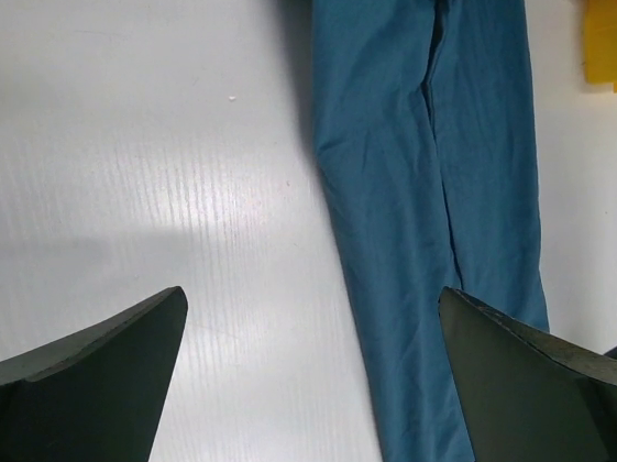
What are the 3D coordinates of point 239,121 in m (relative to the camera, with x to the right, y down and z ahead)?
(-0.041, -0.064, 0.257)

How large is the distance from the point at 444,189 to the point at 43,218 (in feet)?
0.885

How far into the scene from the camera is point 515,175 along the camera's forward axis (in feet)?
1.232

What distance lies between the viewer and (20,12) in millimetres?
203

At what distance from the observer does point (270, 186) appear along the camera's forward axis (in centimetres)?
27.0

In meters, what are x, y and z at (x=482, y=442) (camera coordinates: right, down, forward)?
(0.046, 0.056, 0.110)

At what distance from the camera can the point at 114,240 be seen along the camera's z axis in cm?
23.1

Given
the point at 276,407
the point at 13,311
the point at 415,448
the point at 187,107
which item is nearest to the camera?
the point at 13,311

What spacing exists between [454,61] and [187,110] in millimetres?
209

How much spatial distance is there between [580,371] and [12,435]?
95mm

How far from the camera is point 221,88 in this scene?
251mm

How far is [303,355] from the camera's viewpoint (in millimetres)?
292

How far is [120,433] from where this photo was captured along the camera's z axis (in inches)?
3.94

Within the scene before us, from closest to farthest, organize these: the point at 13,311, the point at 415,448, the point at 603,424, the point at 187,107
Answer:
1. the point at 603,424
2. the point at 13,311
3. the point at 187,107
4. the point at 415,448

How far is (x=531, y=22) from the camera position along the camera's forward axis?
37.8 centimetres

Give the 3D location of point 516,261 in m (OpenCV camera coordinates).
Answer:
(0.190, 0.028, 0.388)

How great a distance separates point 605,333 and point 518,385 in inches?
20.94

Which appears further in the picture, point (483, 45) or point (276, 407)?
point (483, 45)

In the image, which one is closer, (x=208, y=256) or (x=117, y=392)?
(x=117, y=392)

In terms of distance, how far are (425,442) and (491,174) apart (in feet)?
0.750

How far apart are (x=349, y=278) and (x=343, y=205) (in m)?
0.052

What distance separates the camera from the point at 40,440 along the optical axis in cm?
7.2

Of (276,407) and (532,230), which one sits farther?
(532,230)
